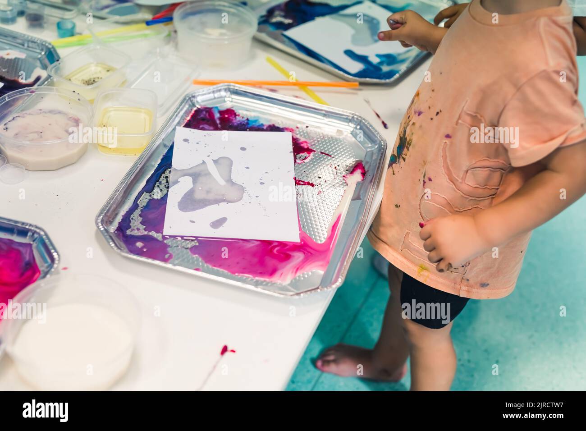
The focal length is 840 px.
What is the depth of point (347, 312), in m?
1.297
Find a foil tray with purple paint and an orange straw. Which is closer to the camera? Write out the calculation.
Foil tray with purple paint: pixel (318, 194), depth ≈ 93.7 cm
Orange straw: pixel (277, 83), depth ≈ 107.5 cm
Depths: 93.7 < 107.5
Closer to the camera: foil tray with purple paint
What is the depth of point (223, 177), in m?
0.935
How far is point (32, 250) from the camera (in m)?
0.846
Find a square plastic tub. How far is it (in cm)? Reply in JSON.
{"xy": [90, 70], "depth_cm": 105.7}
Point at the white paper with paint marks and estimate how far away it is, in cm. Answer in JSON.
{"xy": [232, 185], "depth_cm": 92.7}
